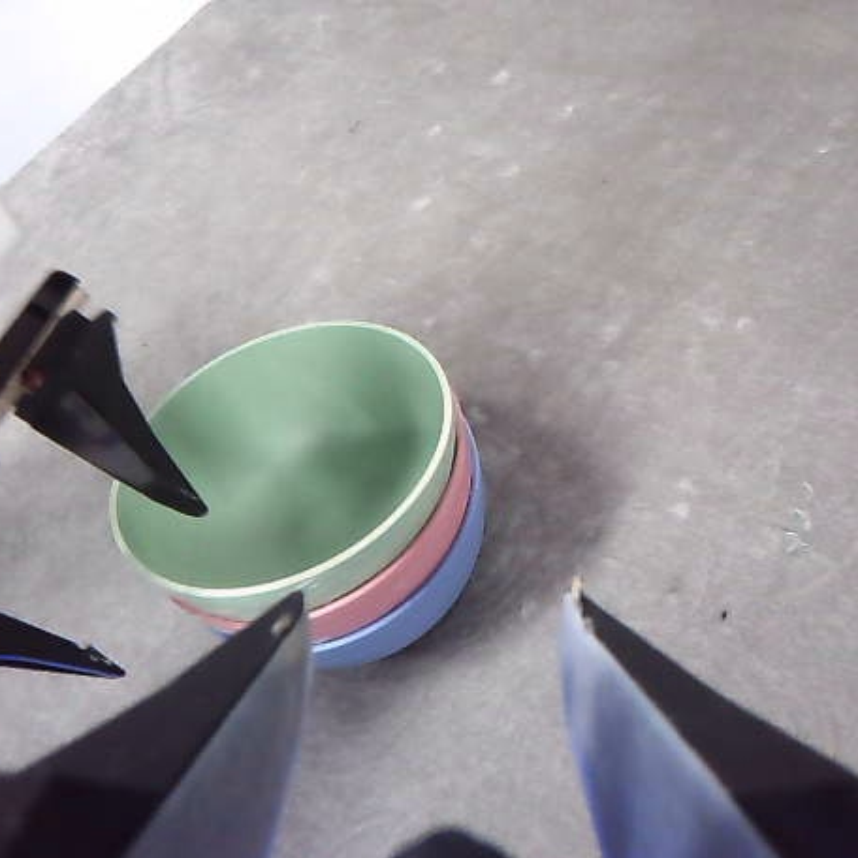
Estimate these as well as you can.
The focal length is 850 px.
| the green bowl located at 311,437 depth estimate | 427 mm. |
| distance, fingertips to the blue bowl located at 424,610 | 215 mm. |
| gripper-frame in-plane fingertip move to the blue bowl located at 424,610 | 4 mm left, 114 mm down. |
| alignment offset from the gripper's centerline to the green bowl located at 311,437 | 62 mm left, 77 mm down. |
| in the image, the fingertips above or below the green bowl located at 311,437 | Below. |
